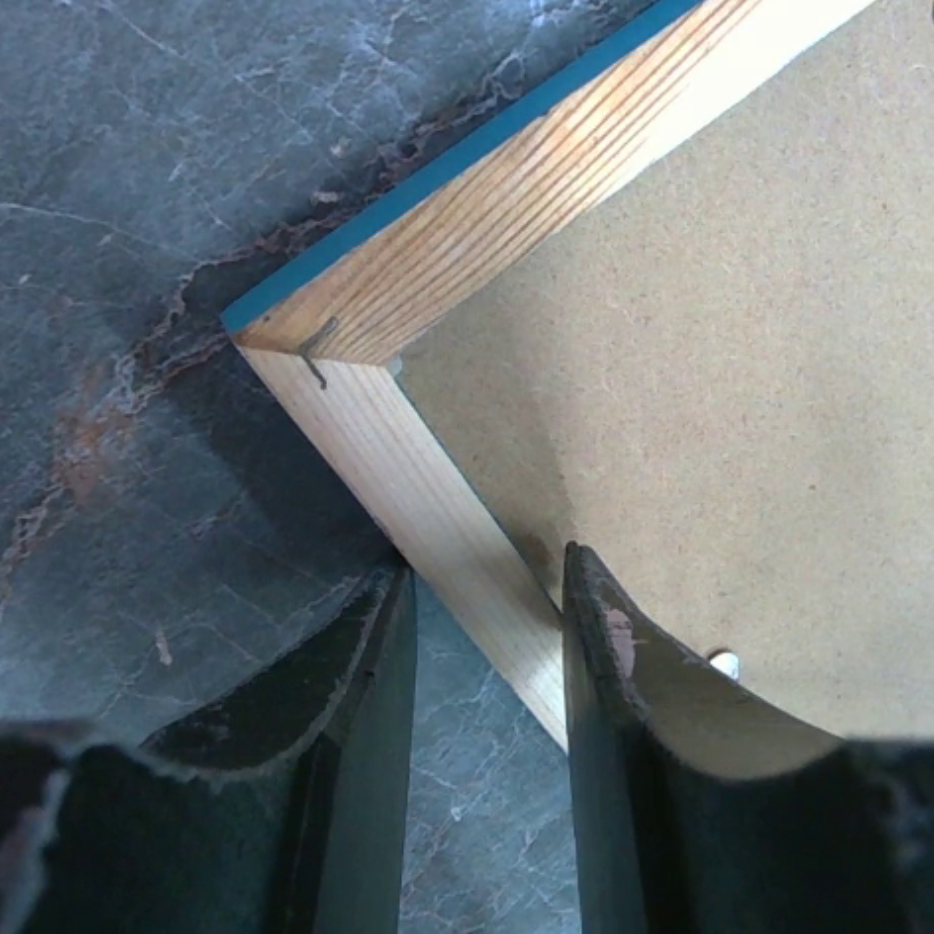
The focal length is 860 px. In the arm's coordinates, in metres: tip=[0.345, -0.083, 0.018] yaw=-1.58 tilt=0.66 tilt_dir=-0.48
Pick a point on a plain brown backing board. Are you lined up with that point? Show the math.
Plain brown backing board: pixel (897, 378)
Going straight down, the gripper lands at: (489, 567)
Offset right in the picture ≈ 0.085 m
Offset up in the picture ≈ 0.027 m
Picture right, in the arm's axes = (cos(yaw), sin(yaw)) = (cos(-1.58), sin(-1.58)) = (-0.009, -1.000)
Picture up, in the arm's axes = (-sin(yaw), cos(yaw)) = (1.000, -0.009)
Move = offset right * picture right + offset up * picture up = 0.085 * (-0.009, -1.000) + 0.027 * (1.000, -0.009) = (0.026, -0.085) m
Target = tip + move = (0.345, -0.083) + (0.026, -0.085) = (0.371, -0.168) m
Length of the move = sqrt(0.026^2 + (-0.085)^2) = 0.089 m
Lined up (within 0.02 m)? 0.089 >= 0.02, so no
